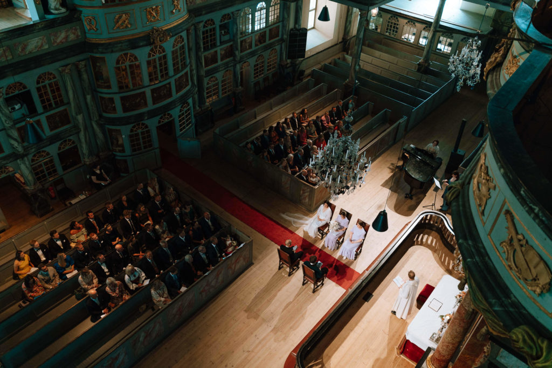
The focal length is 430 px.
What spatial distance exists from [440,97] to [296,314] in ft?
42.6

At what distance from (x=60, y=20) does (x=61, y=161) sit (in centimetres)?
442

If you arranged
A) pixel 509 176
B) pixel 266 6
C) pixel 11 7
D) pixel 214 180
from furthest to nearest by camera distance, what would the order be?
pixel 266 6
pixel 214 180
pixel 11 7
pixel 509 176

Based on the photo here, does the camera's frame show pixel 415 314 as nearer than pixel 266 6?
Yes

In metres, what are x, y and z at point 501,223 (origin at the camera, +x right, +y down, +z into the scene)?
(2.35, 0.41, 4.49)

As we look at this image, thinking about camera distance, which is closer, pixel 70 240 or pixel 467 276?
pixel 467 276

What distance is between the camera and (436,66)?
68.9ft

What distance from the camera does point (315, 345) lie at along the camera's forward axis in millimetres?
9203

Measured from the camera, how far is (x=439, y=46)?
22688 mm

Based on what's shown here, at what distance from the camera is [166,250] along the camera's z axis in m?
10.9

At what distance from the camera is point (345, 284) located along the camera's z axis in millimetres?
11477

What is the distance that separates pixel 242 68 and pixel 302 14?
520cm

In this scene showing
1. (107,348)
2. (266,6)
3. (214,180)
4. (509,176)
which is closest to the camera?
(509,176)

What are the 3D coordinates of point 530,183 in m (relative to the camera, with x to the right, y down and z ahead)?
(2.27, 0.00, 3.84)

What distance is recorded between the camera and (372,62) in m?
22.0

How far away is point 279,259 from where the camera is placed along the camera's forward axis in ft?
38.6

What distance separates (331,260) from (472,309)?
5280 mm

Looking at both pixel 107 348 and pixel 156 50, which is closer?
pixel 107 348

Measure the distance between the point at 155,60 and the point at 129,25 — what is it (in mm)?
1343

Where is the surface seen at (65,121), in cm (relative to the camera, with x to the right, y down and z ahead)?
(-624, -185, 1276)

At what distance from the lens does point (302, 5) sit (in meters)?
18.8

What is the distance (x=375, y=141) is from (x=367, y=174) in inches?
49.6

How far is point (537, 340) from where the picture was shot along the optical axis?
4035 mm
